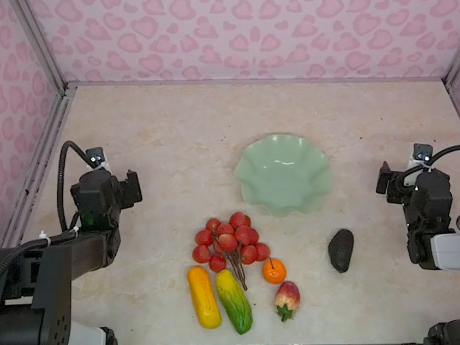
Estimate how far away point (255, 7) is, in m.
1.077
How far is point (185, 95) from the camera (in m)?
1.216
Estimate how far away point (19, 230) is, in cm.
96.4
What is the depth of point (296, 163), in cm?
102.6
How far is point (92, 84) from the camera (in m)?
1.252
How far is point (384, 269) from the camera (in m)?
0.873
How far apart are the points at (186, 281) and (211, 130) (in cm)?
41.5
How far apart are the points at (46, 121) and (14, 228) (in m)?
0.344
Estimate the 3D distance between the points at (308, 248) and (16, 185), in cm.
75.2
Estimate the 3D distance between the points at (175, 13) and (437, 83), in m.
0.811
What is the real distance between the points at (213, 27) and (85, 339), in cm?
79.7
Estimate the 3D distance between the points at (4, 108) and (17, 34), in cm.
19.7
